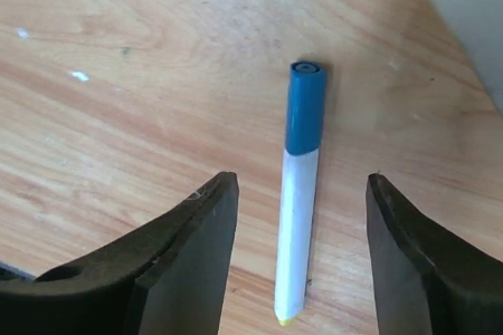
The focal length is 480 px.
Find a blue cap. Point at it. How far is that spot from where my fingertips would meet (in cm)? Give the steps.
Where the fingertips would meet: pixel (301, 185), depth ≈ 14.9 cm
Blue cap: pixel (306, 74), depth ≈ 15.3 cm
Ahead = object depth − fingertip depth = 15.3 − 14.9 = 0.4 cm
Right of the fingertips ≈ 0.1 cm
Down from the fingertips ≈ -3.5 cm
Total distance = √(ahead² + right² + down²) = √(0.4² + 0.1² + (-3.5)²) = 3.5 cm
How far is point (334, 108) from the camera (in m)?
0.17
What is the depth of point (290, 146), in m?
0.17
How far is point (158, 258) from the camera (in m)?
0.08
